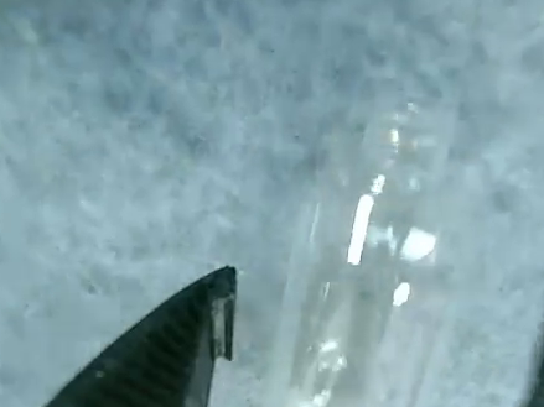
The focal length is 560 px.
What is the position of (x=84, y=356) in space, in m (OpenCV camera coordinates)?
(-0.060, 0.049, 0.184)

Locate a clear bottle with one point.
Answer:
(371, 257)

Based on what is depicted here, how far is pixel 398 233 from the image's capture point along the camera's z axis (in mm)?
152

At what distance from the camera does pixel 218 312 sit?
118 millimetres

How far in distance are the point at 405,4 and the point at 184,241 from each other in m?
0.086

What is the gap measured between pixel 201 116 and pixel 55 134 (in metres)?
0.039

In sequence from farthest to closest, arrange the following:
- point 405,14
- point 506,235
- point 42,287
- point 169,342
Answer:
point 42,287
point 506,235
point 405,14
point 169,342

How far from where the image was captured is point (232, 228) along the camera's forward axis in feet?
0.513

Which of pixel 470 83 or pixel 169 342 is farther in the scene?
pixel 470 83

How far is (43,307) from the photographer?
176mm

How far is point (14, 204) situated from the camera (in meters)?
0.159

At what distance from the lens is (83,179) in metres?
0.154

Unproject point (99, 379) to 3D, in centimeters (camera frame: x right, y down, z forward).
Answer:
(-2.7, 2.8, 9.1)

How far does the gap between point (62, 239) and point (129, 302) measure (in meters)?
0.027

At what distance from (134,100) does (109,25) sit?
0.019 m

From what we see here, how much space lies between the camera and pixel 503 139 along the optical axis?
0.137 m

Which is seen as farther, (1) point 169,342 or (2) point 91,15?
(2) point 91,15

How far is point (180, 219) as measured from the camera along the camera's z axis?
157mm
